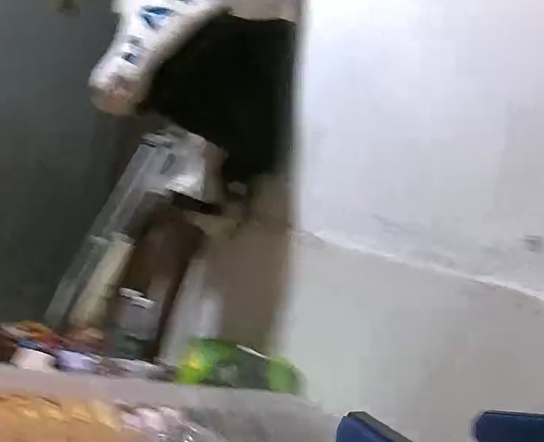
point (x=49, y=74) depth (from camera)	2400mm
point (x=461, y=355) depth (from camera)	878mm
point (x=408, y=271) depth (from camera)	1008mm
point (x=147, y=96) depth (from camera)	1153mm
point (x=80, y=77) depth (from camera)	2493mm
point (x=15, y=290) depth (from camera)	2419mm
